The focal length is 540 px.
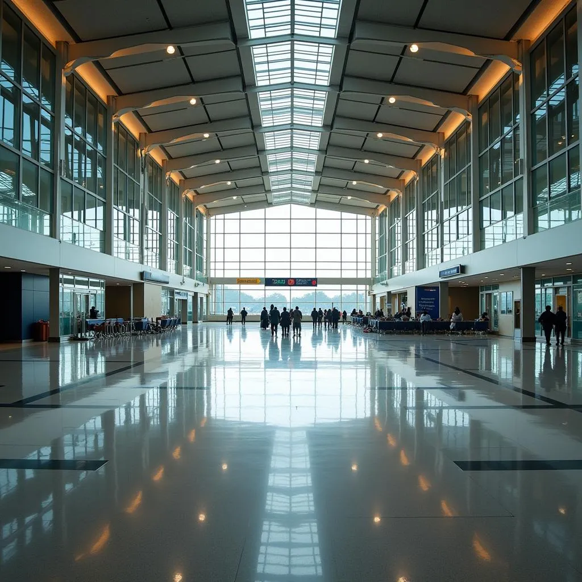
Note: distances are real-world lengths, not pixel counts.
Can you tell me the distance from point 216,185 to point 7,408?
39449 millimetres

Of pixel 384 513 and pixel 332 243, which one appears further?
pixel 332 243

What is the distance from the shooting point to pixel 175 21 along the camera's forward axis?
18.8 meters

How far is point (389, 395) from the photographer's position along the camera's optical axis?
8.32m

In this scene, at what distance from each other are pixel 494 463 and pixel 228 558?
9.06ft

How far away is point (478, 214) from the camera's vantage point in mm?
26016

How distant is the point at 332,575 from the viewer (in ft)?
8.87

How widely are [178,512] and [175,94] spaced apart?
23581 millimetres

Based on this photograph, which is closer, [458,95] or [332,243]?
[458,95]

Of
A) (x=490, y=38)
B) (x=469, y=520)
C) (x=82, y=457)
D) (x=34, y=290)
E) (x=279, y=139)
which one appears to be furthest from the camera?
(x=279, y=139)

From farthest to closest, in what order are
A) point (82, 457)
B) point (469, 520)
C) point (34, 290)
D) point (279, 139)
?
point (279, 139), point (34, 290), point (82, 457), point (469, 520)

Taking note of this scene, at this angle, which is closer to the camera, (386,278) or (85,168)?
(85,168)

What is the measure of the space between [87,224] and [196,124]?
9614mm

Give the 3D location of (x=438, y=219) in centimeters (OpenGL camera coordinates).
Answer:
(894, 432, -3266)

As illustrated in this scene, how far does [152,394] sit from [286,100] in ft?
78.4

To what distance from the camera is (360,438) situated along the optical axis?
18.4 ft

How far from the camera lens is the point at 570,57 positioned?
1705 centimetres

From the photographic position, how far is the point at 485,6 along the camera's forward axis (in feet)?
57.7

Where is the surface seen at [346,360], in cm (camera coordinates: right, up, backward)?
(149, -184, -1435)

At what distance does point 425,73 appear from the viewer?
23.2 m

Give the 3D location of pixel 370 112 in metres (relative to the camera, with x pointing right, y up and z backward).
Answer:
(4.19, 9.42, -28.48)

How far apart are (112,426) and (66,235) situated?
55.8ft

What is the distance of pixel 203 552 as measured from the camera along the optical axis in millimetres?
2926
